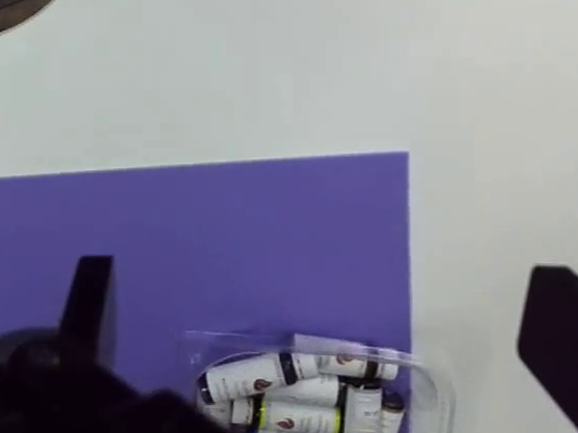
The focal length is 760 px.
* **the mat at (x=177, y=240) range from camera:** 51 cm
* **the surface at (x=61, y=112) observed depth:** 48 cm
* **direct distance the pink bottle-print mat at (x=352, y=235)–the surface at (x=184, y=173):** Pink bottle-print mat not found
* **distance from camera to the surface at (x=563, y=12):** 50 cm
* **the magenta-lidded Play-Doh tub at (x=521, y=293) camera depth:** Magenta-lidded Play-Doh tub not visible
